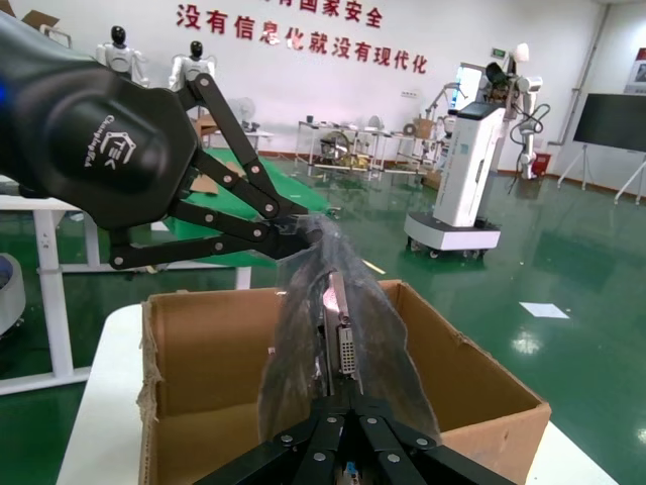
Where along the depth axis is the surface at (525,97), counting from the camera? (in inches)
108.9 inches.
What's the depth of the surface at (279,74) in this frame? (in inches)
230.8 inches.
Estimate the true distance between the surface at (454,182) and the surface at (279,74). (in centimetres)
390.9 centimetres.
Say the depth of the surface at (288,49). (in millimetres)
5785 millimetres.
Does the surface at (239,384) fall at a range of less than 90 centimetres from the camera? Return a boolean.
True
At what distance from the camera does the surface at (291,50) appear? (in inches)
228.3 inches.
